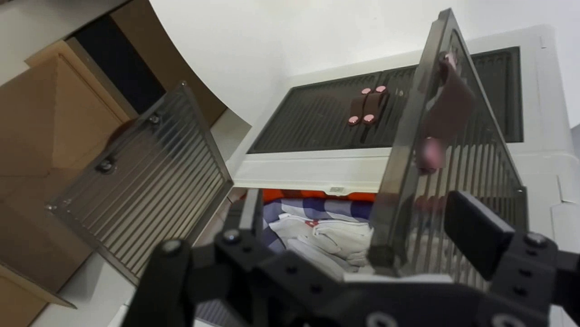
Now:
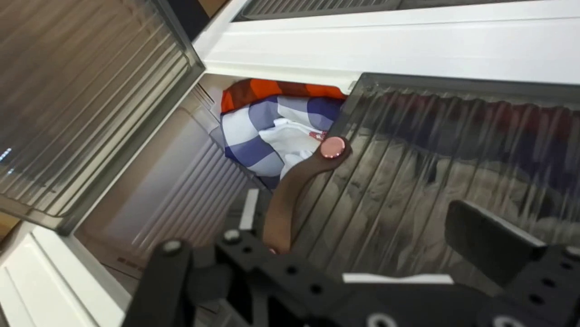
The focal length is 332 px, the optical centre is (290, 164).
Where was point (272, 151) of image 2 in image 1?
[277, 237]
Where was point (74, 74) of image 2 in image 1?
[166, 195]
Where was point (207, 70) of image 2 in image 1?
[235, 184]
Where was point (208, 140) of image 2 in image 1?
hidden
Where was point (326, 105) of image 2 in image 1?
[314, 202]
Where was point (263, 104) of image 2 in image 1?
[271, 204]
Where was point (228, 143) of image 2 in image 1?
hidden
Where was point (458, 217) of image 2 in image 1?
on the gripper
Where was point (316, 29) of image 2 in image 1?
[305, 159]
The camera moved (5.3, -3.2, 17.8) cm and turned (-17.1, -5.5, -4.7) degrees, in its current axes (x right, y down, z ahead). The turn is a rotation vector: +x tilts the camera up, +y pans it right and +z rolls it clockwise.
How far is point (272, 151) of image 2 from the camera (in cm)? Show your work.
Match in image 1: (277, 237)
Lens distortion: small
Corrected for the turn = (277, 237) rotated by (17.1, 5.5, 4.7) degrees = (307, 137)
Shift in x = 307 − 272 = 35 px
Pixels from centre = 307 − 290 = 17 px
Depth = (focal length × move right − pixels from centre × move ahead) ÷ shift = (332 × 5.3 − 17 × 17.8) ÷ 35 = (1759.6 − 302.6) ÷ 35 = 1457 ÷ 35 = 41.6 cm
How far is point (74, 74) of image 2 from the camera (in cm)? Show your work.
Match in image 1: (166, 195)
Lens distortion: small
Corrected for the turn = (166, 195) rotated by (17.1, 5.5, 4.7) degrees = (201, 86)
Shift in x = 201 − 74 = 127 px
Pixels from centre = 201 − 290 = -89 px
Depth = (focal length × move right − pixels from centre × move ahead) ÷ shift = (332 × 5.3 − (-89) × 17.8) ÷ 127 = (1759.6 − (-1584.2)) ÷ 127 = 3343.8 ÷ 127 = 26.3 cm
